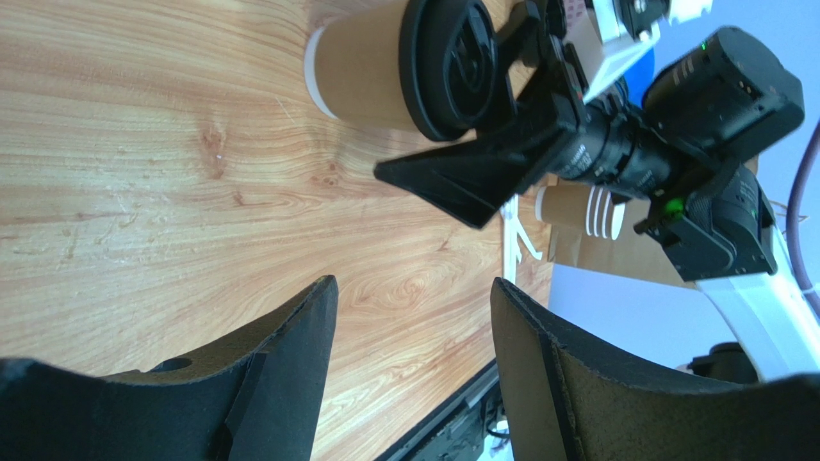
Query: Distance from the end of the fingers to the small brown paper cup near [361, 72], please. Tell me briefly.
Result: It's 14.1 cm.
